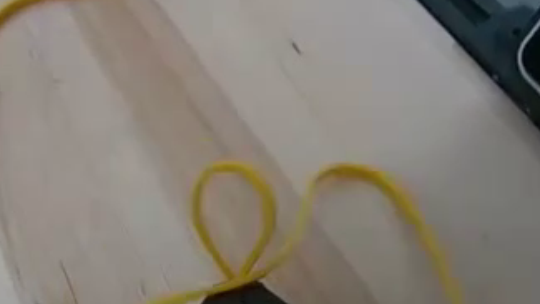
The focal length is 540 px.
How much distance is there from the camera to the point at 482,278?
0.134 metres

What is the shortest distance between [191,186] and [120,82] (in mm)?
41

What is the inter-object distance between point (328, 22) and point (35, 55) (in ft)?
0.294

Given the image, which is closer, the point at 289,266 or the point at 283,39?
the point at 289,266

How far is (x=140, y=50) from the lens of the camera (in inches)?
6.39

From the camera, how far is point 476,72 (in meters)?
0.167

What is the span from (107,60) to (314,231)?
8.0 centimetres

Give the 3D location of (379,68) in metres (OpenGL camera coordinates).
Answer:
(0.031, 0.023, -0.165)

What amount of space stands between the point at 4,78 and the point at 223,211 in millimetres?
78

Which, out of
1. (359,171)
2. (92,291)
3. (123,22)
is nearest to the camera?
(92,291)

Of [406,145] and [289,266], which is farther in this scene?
[406,145]

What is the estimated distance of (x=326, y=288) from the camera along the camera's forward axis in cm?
12.8

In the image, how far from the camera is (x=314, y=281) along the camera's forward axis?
0.129 metres

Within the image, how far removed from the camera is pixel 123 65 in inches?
6.25

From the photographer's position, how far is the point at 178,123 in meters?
0.149

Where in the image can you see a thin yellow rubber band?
(353, 221)

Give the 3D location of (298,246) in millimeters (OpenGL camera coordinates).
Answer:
(7, -23, -133)

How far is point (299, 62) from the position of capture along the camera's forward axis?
16.4 cm
